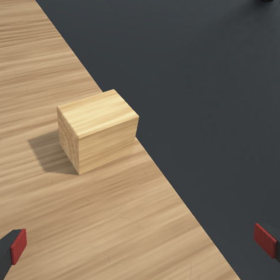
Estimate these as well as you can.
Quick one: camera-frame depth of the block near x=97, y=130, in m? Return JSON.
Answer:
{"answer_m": 0.222}
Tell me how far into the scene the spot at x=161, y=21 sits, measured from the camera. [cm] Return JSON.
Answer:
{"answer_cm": 212.6}
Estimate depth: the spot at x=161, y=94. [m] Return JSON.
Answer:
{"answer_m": 1.528}
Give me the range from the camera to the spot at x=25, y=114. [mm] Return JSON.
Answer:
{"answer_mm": 290}
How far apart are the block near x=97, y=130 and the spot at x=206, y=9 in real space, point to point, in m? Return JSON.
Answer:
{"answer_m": 2.462}
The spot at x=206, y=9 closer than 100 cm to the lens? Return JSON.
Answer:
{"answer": false}
